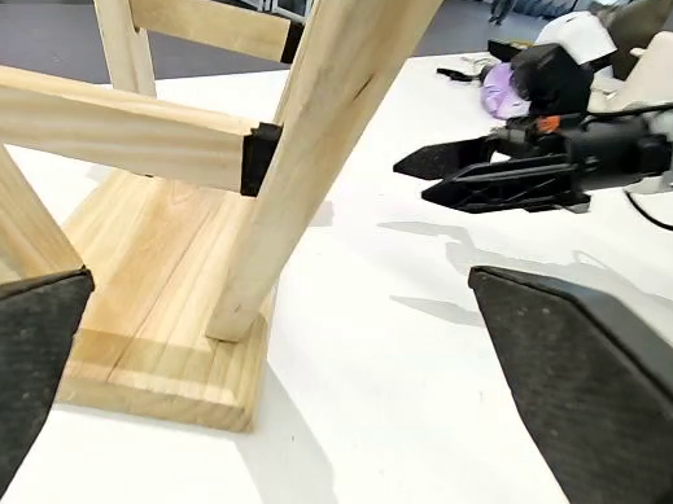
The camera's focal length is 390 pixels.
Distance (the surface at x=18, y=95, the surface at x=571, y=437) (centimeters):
15.4
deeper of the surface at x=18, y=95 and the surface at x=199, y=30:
surface at x=199, y=30
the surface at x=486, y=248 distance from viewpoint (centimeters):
37.8
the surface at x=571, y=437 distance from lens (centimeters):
6.6
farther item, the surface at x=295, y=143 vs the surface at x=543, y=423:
surface at x=295, y=143
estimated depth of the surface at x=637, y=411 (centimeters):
5.5
